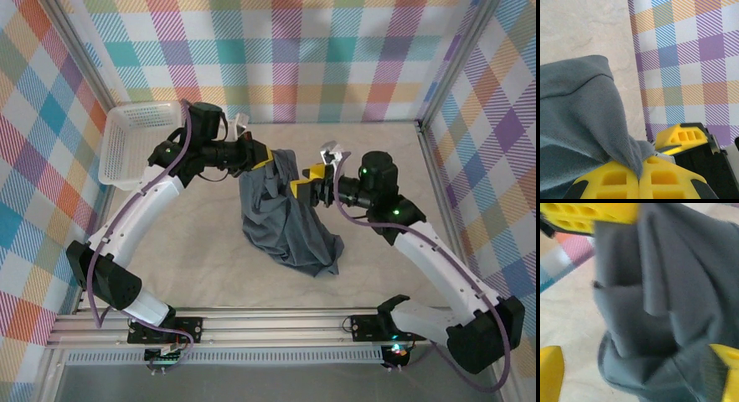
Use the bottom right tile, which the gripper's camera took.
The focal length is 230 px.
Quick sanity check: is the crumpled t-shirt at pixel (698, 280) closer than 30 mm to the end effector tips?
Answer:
No
